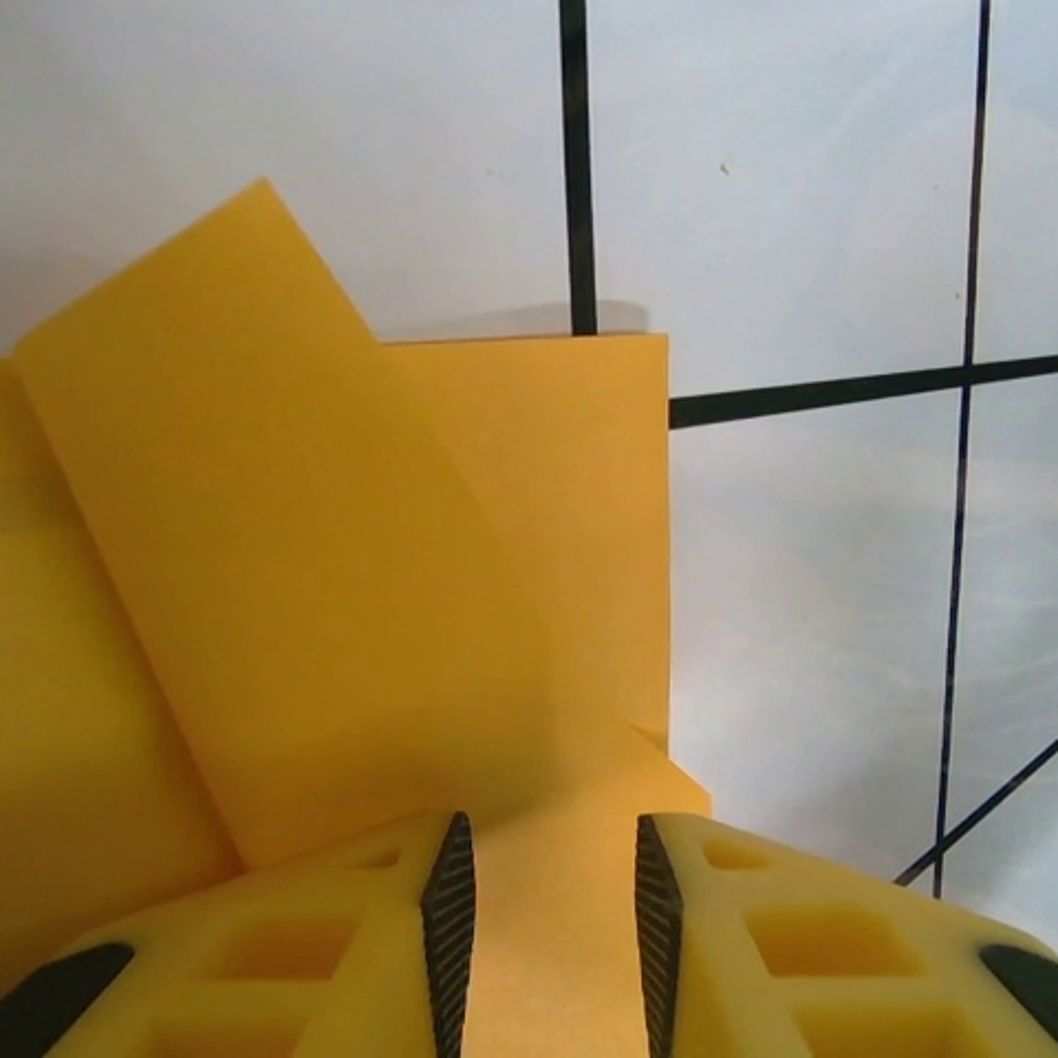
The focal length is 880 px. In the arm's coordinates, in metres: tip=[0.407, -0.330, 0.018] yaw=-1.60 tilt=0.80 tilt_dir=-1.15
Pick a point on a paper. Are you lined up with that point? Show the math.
Paper: pixel (281, 574)
Going straight down, the gripper lands at: (522, 835)
Offset right in the image ≈ -0.027 m
Offset up in the image ≈ 0.033 m
Image right, in the arm's axes = (cos(yaw), sin(yaw)) = (cos(-1.60), sin(-1.60)) = (-0.029, -1.000)
Image up, in the arm's axes = (-sin(yaw), cos(yaw)) = (1.000, -0.029)
Move = offset right × image right + offset up × image up = -0.027 × (-0.029, -1.000) + 0.033 × (1.000, -0.029) = (0.034, 0.026) m
New position = tip + move = (0.407, -0.330) + (0.034, 0.026) = (0.441, -0.304) m
Distance to move = √(0.034² + 0.026²) = 0.043 m
Lined up (within 0.02 m)? 0.043 ≥ 0.02, so no
